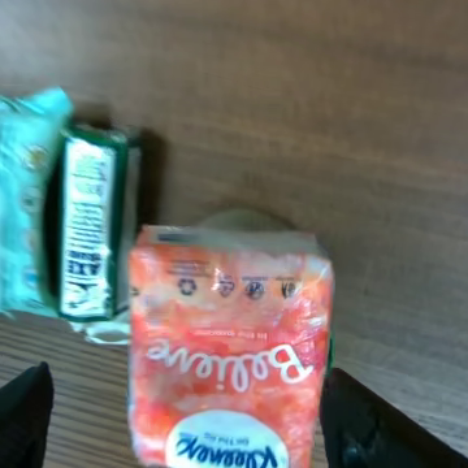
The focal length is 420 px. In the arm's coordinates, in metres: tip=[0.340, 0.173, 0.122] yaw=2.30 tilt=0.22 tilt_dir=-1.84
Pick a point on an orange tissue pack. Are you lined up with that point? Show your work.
Orange tissue pack: pixel (228, 330)
Going straight down, the gripper lands at: (194, 343)
Offset right in the picture ≈ 0.008 m
Offset up in the picture ≈ 0.005 m
Picture right, in the arm's axes = (cos(yaw), sin(yaw)) = (cos(2.30), sin(2.30)) = (-0.666, 0.746)
Picture up, in the arm's axes = (-sin(yaw), cos(yaw)) = (-0.746, -0.666)
Move = offset right × picture right + offset up × picture up = 0.008 × (-0.666, 0.746) + 0.005 × (-0.746, -0.666) = (-0.009, 0.003) m
Target = tip + move = (0.340, 0.173) + (-0.009, 0.003) = (0.331, 0.176) m
Length of the move = √((-0.009)² + 0.003²) = 0.009 m
Lined up (within 0.02 m)? 0.009 < 0.02, so yes
